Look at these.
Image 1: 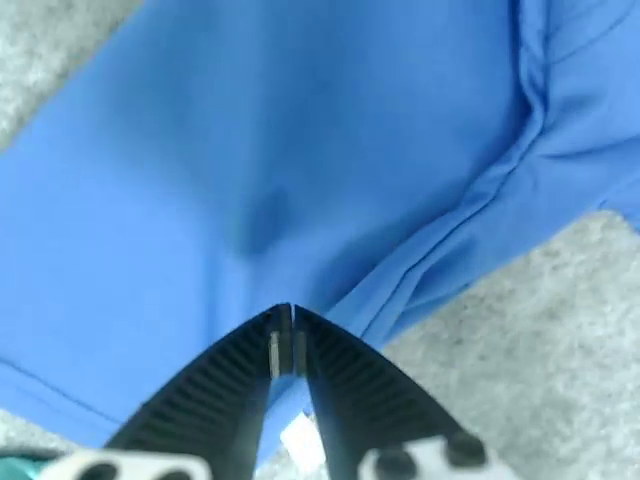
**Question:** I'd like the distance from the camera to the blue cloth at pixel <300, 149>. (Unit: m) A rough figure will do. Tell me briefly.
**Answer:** Maybe 0.14 m.

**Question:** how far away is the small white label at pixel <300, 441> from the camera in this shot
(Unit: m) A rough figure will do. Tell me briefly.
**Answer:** Somewhere near 0.20 m.

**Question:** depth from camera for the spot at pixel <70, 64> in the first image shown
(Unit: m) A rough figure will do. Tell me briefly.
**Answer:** 0.13 m from the camera.

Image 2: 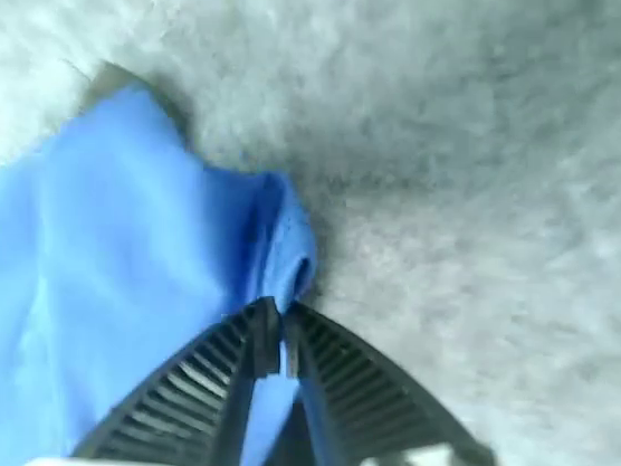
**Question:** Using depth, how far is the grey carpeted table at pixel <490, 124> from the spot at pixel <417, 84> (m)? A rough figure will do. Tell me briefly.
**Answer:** 0.02 m or so.

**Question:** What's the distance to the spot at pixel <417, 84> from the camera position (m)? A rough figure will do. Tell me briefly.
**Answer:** That's 0.14 m.

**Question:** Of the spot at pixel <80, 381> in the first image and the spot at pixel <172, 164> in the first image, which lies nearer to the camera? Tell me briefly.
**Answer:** The spot at pixel <172, 164> in the first image is closer.

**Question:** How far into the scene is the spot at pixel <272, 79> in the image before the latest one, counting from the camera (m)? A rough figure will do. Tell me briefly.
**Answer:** 0.13 m, roughly.

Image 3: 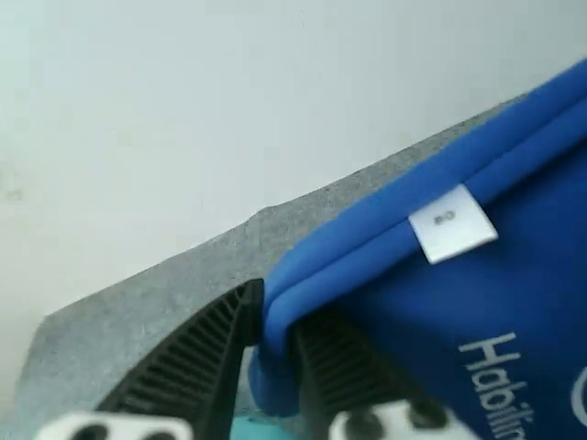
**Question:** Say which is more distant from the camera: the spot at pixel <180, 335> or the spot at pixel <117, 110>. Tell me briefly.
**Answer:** The spot at pixel <117, 110> is the farther one.

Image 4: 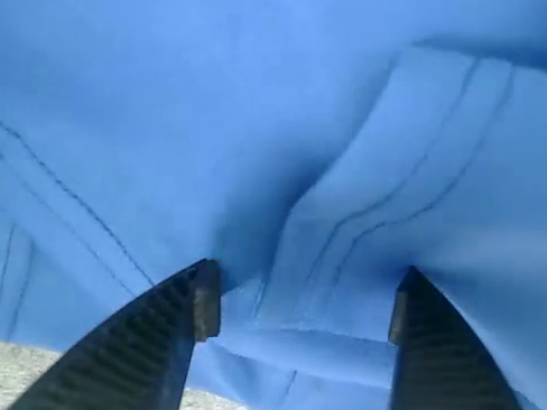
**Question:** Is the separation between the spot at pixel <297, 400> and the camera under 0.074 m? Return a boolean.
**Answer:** false

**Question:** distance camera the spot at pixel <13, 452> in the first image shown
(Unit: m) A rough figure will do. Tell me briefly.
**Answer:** About 0.19 m.

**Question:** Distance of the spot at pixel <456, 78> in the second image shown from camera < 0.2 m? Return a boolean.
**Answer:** true

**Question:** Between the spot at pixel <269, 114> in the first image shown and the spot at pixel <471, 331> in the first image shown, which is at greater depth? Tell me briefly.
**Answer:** The spot at pixel <471, 331> in the first image shown is the more distant one.

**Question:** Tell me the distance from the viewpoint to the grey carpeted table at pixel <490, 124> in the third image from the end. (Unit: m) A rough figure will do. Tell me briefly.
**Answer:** It's about 0.14 m away.

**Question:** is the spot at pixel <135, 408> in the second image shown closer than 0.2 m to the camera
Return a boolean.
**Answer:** true

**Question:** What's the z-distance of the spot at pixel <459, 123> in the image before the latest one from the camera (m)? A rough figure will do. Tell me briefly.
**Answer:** It's roughly 0.50 m from the lens.

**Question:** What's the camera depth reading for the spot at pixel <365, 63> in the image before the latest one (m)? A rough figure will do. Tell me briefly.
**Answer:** The depth is 0.44 m.

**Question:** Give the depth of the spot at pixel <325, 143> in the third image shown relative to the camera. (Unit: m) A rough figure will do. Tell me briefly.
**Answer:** Estimated at 0.50 m.

